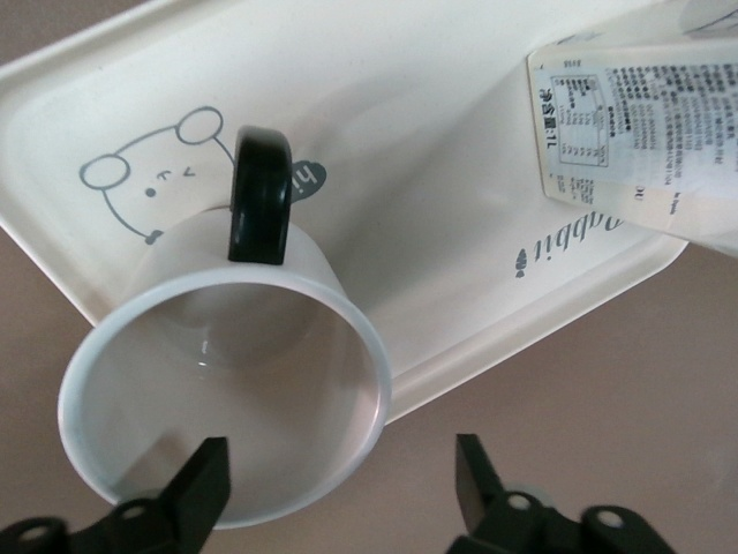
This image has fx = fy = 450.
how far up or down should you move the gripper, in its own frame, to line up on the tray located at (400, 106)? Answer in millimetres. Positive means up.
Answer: 136
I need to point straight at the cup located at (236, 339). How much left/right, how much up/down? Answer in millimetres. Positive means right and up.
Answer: [-55, 30]
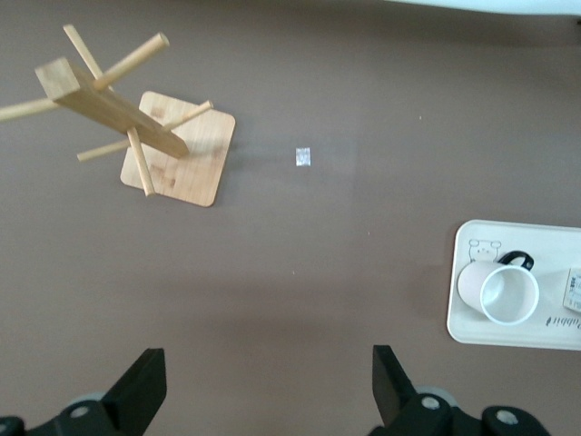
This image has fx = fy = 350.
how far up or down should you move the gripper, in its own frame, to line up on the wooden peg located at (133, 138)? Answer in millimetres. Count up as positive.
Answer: 131
